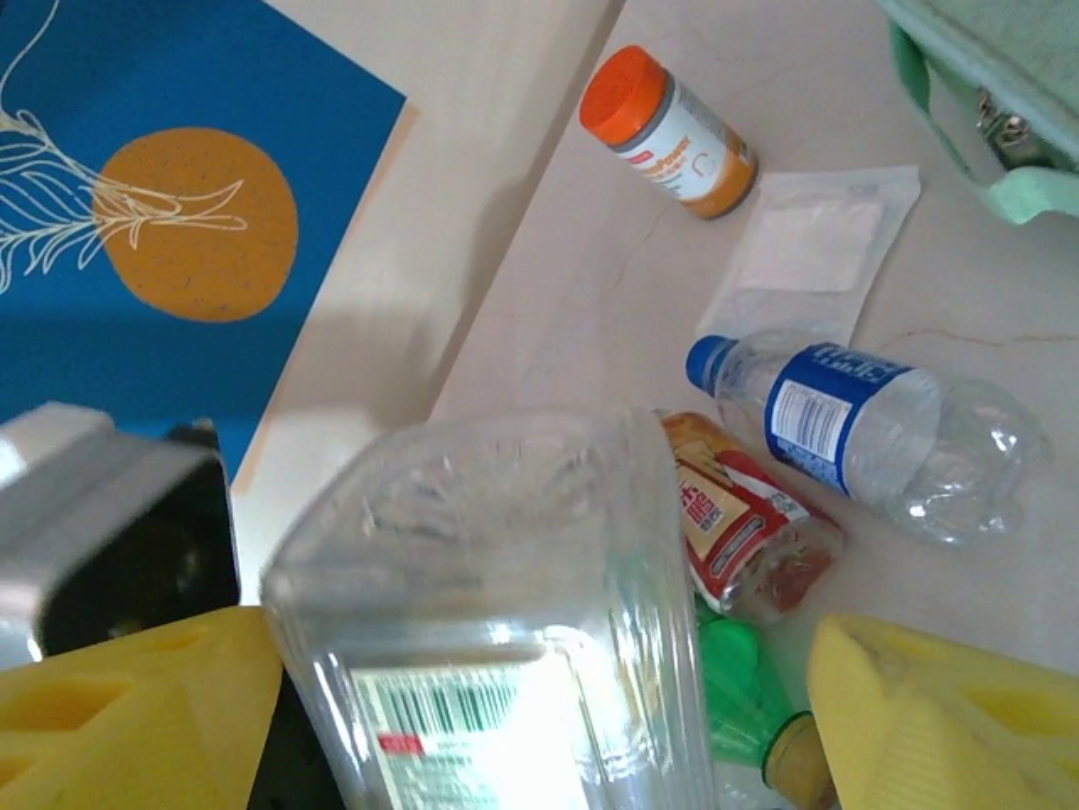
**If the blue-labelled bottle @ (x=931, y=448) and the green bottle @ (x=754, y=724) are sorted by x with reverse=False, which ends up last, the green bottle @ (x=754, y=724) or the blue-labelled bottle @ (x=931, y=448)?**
the blue-labelled bottle

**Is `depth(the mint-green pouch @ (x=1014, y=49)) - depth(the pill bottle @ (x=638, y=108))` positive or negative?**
negative

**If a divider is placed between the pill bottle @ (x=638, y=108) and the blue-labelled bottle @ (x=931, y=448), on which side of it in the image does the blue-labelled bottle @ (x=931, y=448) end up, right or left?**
right

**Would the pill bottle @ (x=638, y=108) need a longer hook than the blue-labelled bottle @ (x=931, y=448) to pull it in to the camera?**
yes

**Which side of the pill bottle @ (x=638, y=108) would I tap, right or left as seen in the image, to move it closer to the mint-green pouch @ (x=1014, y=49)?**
left

